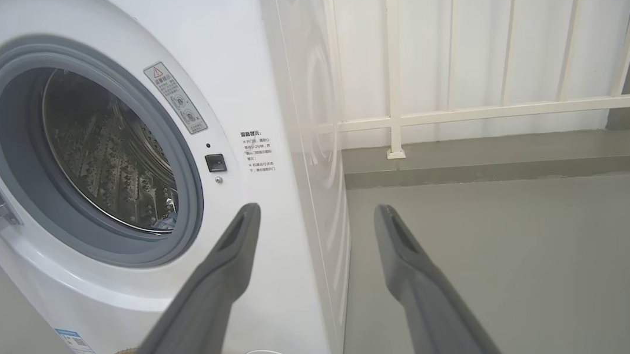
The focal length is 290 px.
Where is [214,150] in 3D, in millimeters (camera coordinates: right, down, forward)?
(-110, -29, 311)

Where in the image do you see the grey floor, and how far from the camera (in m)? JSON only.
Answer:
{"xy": [521, 249], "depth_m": 0.683}

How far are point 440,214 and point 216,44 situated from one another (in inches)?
30.77

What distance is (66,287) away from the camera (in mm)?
455

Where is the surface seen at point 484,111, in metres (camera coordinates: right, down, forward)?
(0.551, -0.213, 0.929)

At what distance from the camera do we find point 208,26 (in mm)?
235

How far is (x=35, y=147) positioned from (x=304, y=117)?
421mm

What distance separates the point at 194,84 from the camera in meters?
0.277

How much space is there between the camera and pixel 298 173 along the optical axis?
30.2 cm

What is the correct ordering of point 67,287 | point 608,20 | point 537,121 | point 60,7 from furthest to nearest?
1. point 537,121
2. point 608,20
3. point 67,287
4. point 60,7

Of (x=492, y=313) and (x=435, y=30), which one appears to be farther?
(x=435, y=30)

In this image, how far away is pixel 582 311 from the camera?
1.743 ft

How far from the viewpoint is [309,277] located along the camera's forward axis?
35.2cm

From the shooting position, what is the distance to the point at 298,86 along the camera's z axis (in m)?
0.312

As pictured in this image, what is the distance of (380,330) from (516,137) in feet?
2.843

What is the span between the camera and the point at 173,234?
37.7cm

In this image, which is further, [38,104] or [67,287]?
[67,287]

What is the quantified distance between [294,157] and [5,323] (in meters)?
0.975
